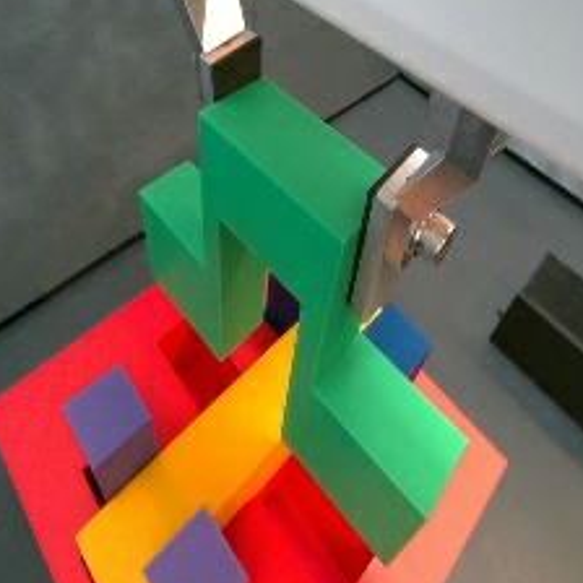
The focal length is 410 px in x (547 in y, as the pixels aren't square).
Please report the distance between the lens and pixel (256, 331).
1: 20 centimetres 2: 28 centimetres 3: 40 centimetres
2
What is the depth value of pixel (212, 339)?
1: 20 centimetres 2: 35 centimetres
1
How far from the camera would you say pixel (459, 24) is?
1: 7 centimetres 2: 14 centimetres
1
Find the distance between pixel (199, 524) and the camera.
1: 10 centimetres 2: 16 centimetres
2
